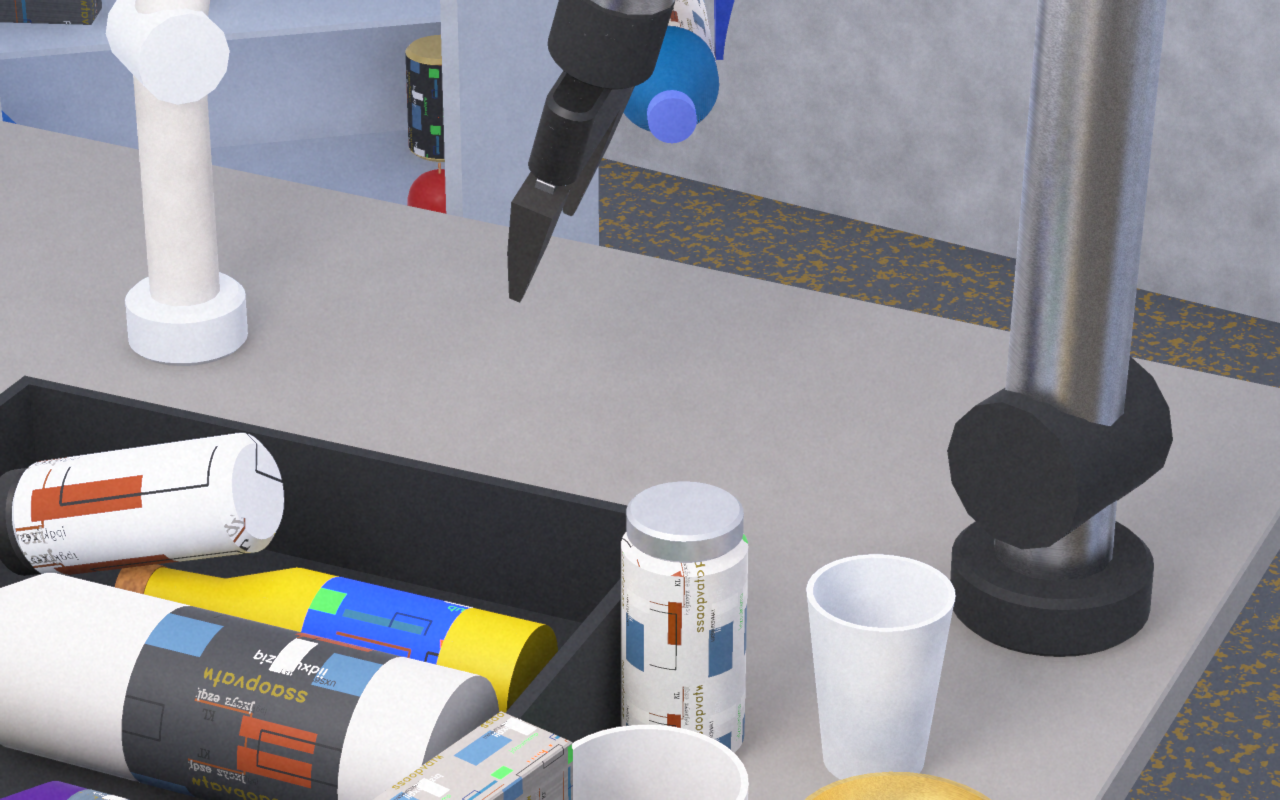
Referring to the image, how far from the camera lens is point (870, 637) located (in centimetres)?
150.7

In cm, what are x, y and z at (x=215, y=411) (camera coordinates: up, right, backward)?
(-0.7, -25.2, -190.4)

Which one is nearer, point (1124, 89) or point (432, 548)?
point (1124, 89)

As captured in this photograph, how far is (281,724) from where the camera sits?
147.5 cm

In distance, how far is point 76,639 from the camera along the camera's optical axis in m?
1.520

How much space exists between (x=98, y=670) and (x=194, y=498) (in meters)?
0.114

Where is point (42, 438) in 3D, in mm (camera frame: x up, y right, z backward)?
(-21, -333, -1785)

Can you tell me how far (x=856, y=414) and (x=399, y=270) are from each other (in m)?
0.347

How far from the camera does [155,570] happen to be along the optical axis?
1.648 m

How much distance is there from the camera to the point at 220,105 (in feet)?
10.524

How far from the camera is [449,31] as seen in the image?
2.514m

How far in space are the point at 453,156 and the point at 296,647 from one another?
1107 millimetres

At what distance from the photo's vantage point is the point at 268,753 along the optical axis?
1.477 m

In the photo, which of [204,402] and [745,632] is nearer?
[745,632]

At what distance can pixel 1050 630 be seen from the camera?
1652 millimetres

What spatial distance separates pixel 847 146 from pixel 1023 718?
2631 millimetres

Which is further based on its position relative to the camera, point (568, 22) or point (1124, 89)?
point (568, 22)

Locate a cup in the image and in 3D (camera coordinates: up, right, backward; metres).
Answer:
[877, 660], at (-0.123, 0.112, -1.514)
